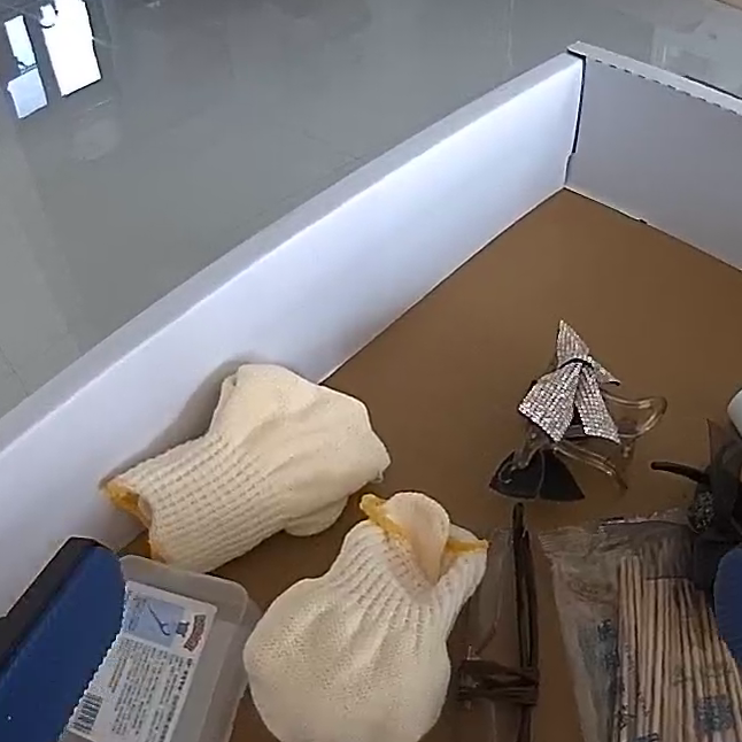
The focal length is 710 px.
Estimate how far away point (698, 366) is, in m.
0.338
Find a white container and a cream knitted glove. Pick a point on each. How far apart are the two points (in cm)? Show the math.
White container: at (154, 720), depth ≈ 20.6 cm
Cream knitted glove: at (288, 446), depth ≈ 25.4 cm
Gap in the image plane ≈ 10.1 cm
Depth gap = 25.4 − 20.6 = 4.8 cm
Total distance = √(gap in the image plane² + depth gap²) = √(10.1² + 4.8²) = 11.2 cm
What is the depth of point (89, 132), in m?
1.663
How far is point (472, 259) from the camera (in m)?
0.398
